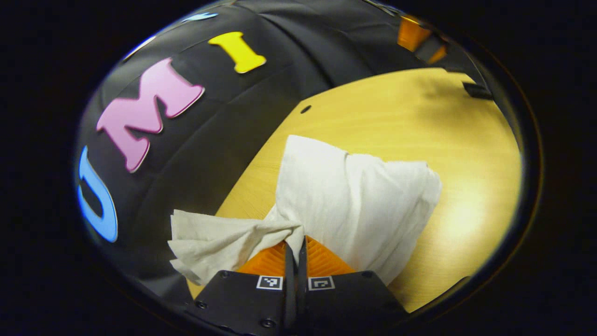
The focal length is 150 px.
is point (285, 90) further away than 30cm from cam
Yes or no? Yes
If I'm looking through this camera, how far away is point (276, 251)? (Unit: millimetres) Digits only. 104
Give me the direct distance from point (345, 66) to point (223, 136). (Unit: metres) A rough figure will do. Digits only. 0.70
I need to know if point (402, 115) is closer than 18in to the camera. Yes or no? Yes
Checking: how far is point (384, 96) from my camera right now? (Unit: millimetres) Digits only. 305
